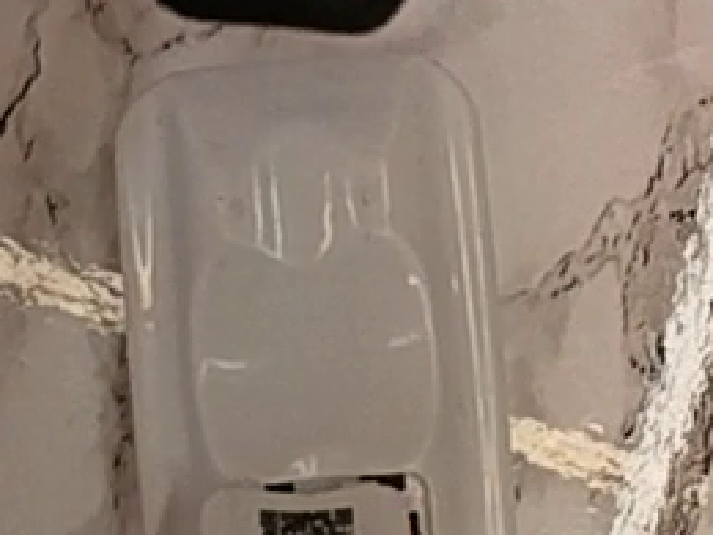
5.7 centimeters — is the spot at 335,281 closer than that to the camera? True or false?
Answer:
false
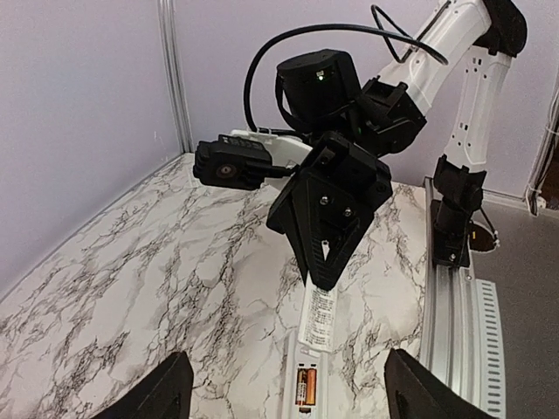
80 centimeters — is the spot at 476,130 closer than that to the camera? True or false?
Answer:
true
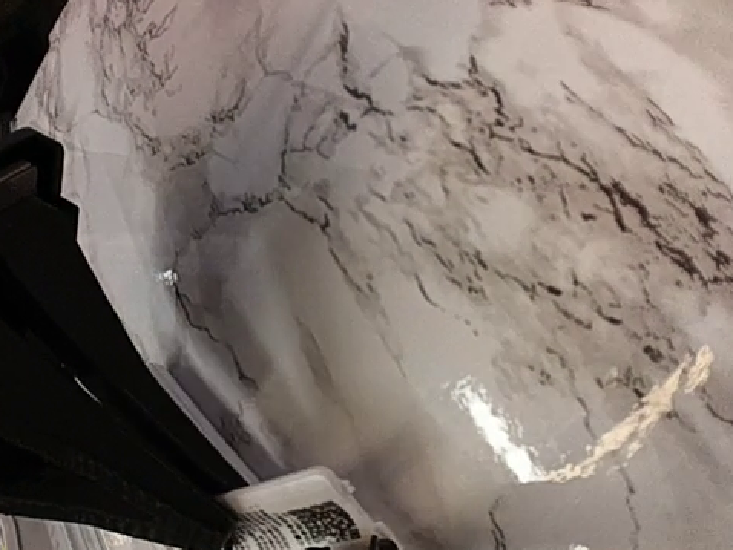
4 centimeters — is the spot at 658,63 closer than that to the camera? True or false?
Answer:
false
